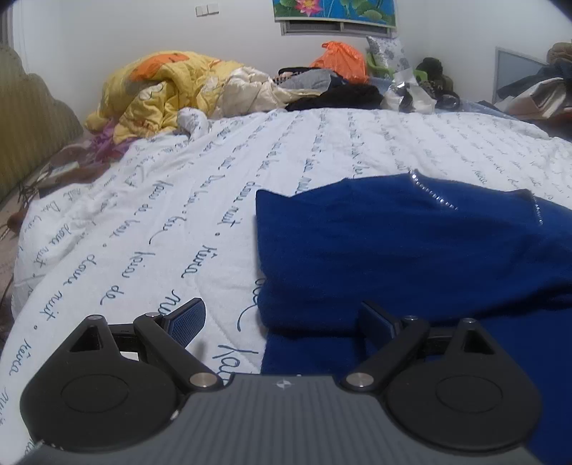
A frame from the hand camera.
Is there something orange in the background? Yes, there is.
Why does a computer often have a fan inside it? The fan moves air through the computer to keep its parts from overheating.
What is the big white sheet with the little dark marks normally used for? Covering a bed.
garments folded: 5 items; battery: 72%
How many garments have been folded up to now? So far, 5 garments have been folded.
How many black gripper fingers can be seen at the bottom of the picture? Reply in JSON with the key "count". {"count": 2}
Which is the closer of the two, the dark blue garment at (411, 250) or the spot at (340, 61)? dark blue garment
